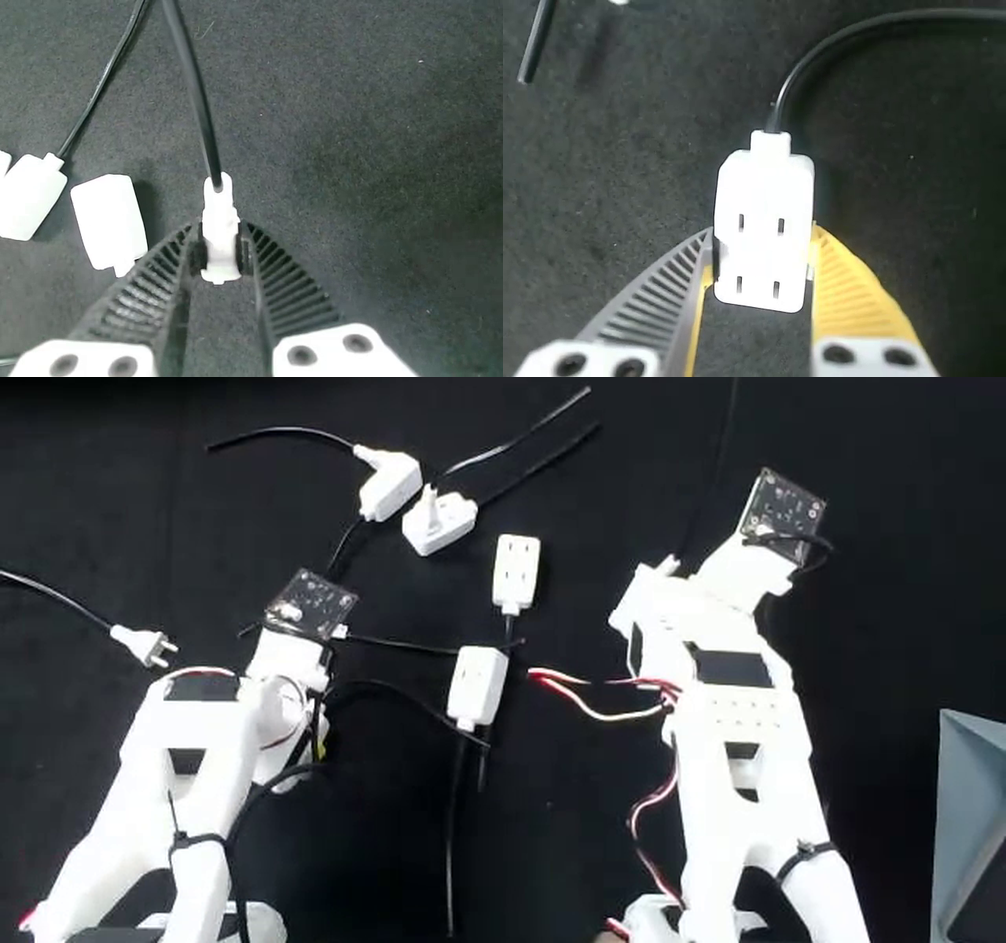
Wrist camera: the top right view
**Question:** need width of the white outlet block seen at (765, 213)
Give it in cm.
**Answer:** 3.0

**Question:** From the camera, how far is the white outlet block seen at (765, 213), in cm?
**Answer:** 10.7

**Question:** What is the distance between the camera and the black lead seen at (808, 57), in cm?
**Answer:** 10.9

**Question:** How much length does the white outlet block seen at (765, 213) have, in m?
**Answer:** 0.056

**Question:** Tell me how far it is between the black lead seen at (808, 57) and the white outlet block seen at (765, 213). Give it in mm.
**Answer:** 49

